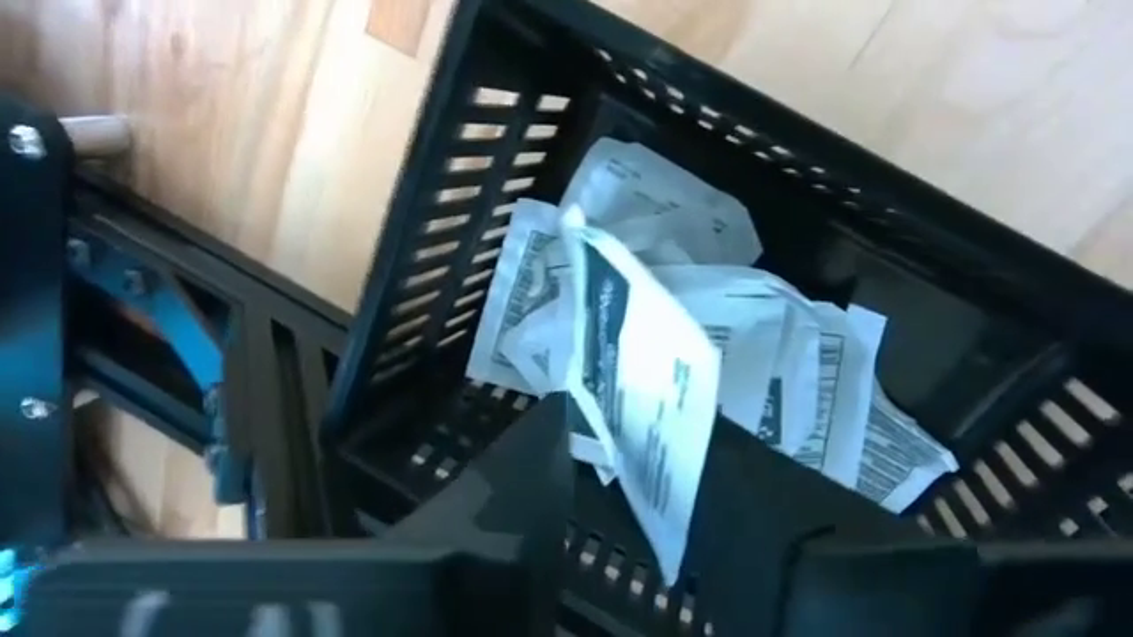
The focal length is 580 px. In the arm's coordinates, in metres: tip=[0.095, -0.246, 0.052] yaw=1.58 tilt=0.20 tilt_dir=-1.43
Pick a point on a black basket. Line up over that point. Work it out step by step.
Black basket: pixel (443, 195)
Going straight down, the gripper lands at: (647, 321)
Gap right in the picture ≈ -0.038 m
Gap up in the picture ≈ 0.040 m
Picture right, in the arm's axes = (cos(yaw), sin(yaw)) = (cos(1.58), sin(1.58)) = (-0.009, 1.000)
Picture up, in the arm's axes = (-sin(yaw), cos(yaw)) = (-1.000, -0.009)
Move = gap right · picture right + gap up · picture up = -0.038 · (-0.009, 1.000) + 0.040 · (-1.000, -0.009) = (-0.040, -0.038) m
Goal = tip + move = (0.095, -0.246) + (-0.040, -0.038) = (0.055, -0.284) m
Length of the move = √((-0.040)² + (-0.038)²) = 0.055 m
Lined up before the move (within 0.02 m)? 0.055 ≥ 0.02, so no
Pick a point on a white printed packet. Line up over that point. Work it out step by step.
White printed packet: pixel (647, 416)
Going straight down, the gripper lands at: (647, 321)
Gap right in the picture ≈ 0.005 m
Gap up in the picture ≈ 0.009 m (measured in the arm's xy plane; from this camera angle, the point appears below the landing spot)
Picture right, in the arm's axes = (cos(yaw), sin(yaw)) = (cos(1.58), sin(1.58)) = (-0.009, 1.000)
Picture up, in the arm's axes = (-sin(yaw), cos(yaw)) = (-1.000, -0.009)
Move = gap right · picture right + gap up · picture up = 0.005 · (-0.009, 1.000) + 0.009 · (-1.000, -0.009) = (-0.009, 0.005) m
Goal = tip + move = (0.095, -0.246) + (-0.009, 0.005) = (0.086, -0.241) m
Length of the move = √((-0.009)² + 0.005²) = 0.010 m
Lined up before the move (within 0.02 m)? 0.010 < 0.02, so yes
